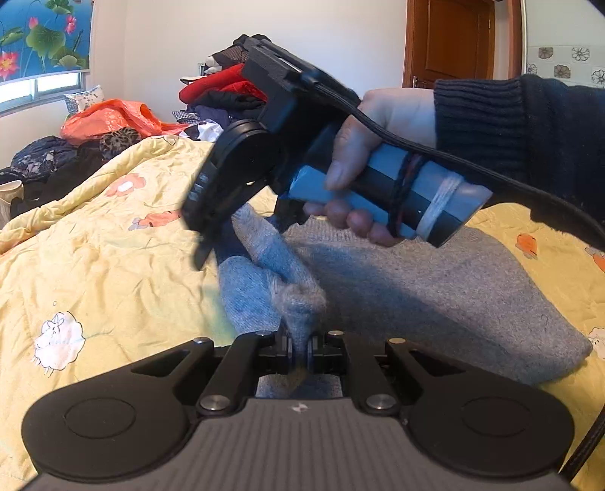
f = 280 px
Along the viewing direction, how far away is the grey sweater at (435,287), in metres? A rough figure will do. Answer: Its depth is about 0.26 m.
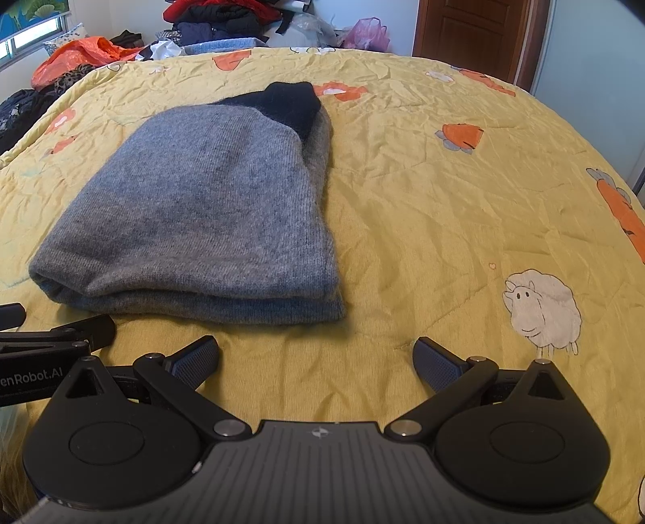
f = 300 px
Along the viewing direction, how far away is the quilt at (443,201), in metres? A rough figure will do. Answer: Its depth is about 0.22 m.
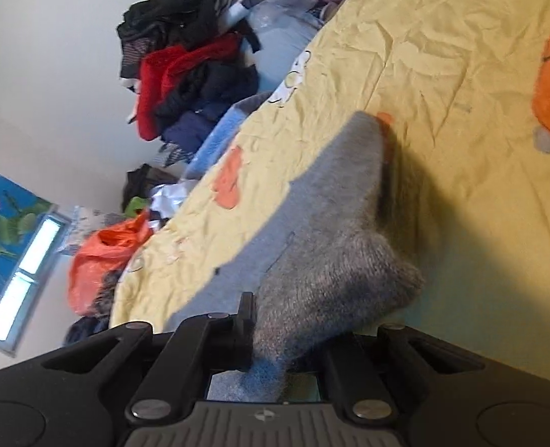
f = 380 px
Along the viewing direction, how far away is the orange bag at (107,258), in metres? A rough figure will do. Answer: Its depth is about 1.03 m.
